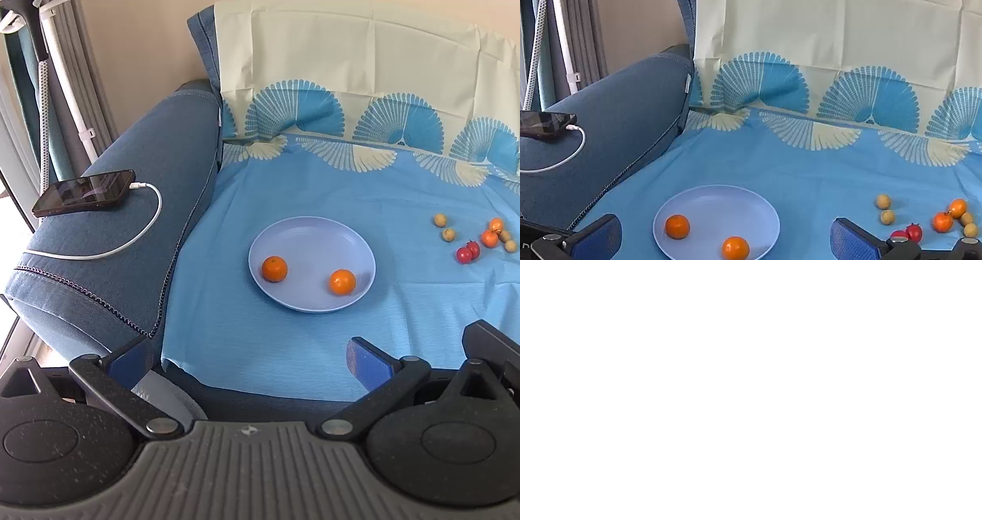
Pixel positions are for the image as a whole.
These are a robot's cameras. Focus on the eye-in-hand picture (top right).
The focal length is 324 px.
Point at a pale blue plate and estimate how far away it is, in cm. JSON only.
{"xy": [717, 203], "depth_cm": 54.7}
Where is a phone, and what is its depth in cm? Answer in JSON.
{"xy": [535, 124], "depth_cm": 47.3}
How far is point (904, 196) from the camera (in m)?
0.541
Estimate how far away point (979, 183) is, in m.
0.527
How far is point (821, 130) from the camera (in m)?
0.756
